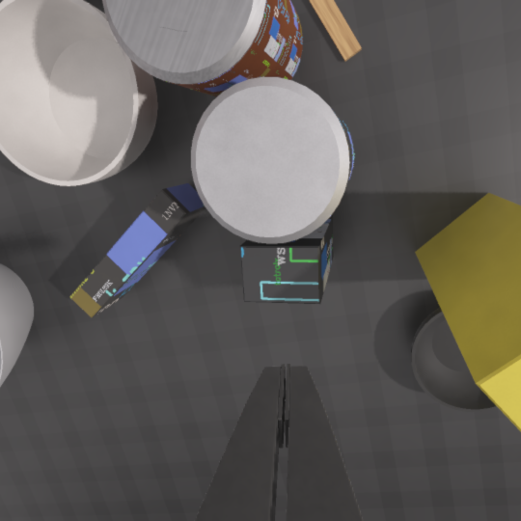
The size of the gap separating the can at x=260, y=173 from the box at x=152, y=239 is 4.1 centimetres.
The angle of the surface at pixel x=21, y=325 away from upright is 27 deg.
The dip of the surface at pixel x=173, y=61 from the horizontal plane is 0 deg.
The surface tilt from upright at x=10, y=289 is 27 deg.
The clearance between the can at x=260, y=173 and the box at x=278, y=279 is 0.4 centimetres.
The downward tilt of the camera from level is 69 deg.
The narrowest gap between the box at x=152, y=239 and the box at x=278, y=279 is 5.2 centimetres.
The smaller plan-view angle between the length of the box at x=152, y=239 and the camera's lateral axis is 46 deg.
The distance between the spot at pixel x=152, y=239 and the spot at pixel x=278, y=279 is 10.9 centimetres.
